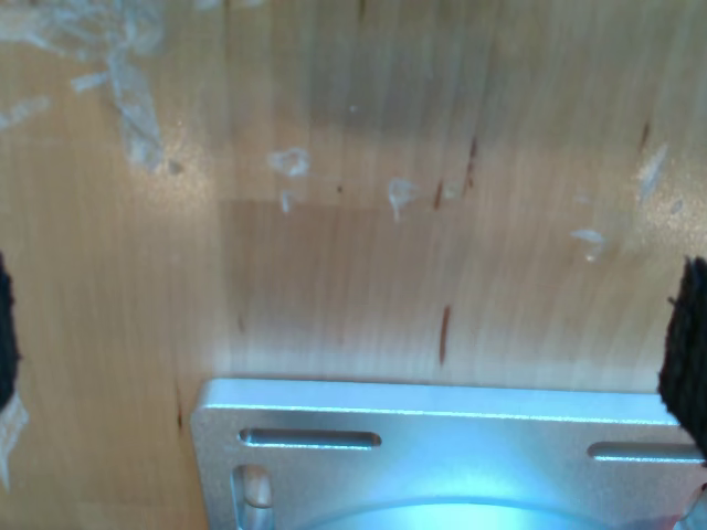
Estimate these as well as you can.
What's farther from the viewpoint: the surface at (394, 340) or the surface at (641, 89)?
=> The surface at (394, 340).
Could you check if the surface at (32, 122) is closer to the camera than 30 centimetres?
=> Yes.
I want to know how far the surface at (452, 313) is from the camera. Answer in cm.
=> About 13.3 centimetres.
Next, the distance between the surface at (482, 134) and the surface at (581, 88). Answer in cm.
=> About 1.6 centimetres.
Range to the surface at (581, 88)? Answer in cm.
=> About 10.6 centimetres.
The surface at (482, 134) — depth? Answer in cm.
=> About 11.0 centimetres.
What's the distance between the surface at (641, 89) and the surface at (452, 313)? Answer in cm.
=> About 5.3 centimetres.
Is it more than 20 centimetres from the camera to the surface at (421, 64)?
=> No.
